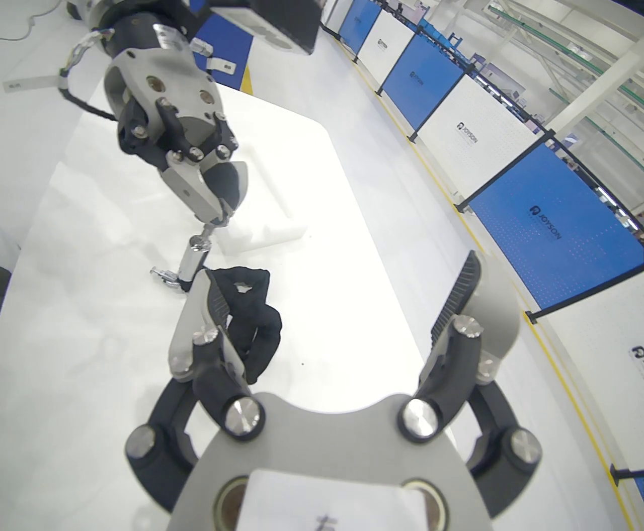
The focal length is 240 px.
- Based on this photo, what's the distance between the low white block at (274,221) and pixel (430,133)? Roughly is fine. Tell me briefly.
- Pixel (430,133) lies at a distance from the low white block at (274,221) of about 3.9 m.
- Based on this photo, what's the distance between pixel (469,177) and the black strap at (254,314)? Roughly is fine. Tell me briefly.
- The black strap at (254,314) lies at a distance from pixel (469,177) of about 3.5 m.
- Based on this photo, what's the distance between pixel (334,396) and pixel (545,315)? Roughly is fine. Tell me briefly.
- Pixel (545,315) lies at a distance from pixel (334,396) of about 3.0 m.
